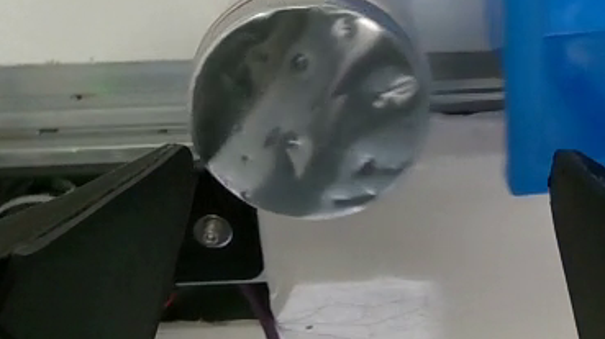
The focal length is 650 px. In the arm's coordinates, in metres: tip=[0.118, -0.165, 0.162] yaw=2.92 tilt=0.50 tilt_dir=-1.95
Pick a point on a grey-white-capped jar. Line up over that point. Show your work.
Grey-white-capped jar: pixel (310, 74)
Spot straight below the gripper: (367, 154)
Gap right in the picture ≈ -0.013 m
Gap up in the picture ≈ 0.021 m
Picture right, in the arm's axes = (cos(yaw), sin(yaw)) = (cos(2.92), sin(2.92)) = (-0.976, 0.220)
Picture up, in the arm's axes = (-sin(yaw), cos(yaw)) = (-0.220, -0.976)
Move = gap right × picture right + gap up × picture up = -0.013 × (-0.976, 0.220) + 0.021 × (-0.220, -0.976) = (0.008, -0.023) m
New position = tip + move = (0.118, -0.165) + (0.008, -0.023) = (0.126, -0.188) m
Length of the move = √(0.008² + (-0.023)²) = 0.024 m
Lined up already (within 0.02 m)? 0.024 ≥ 0.02, so no
